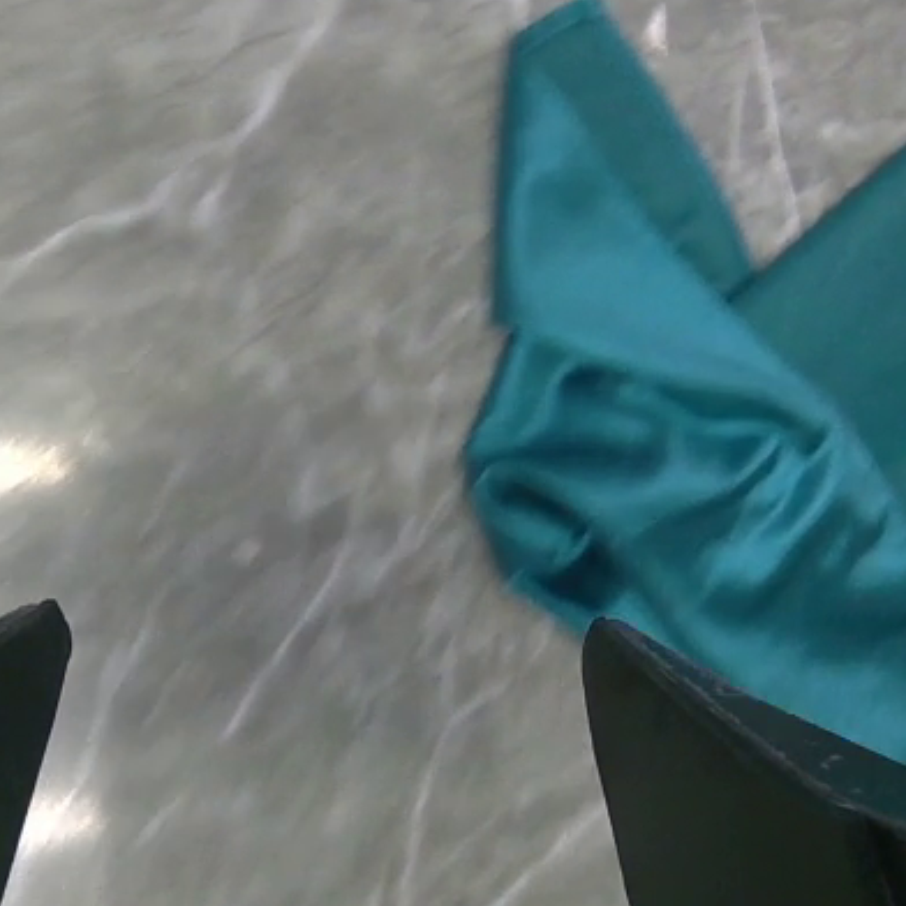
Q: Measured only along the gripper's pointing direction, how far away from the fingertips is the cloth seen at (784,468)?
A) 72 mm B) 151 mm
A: B
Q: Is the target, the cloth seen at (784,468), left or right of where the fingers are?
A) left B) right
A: B
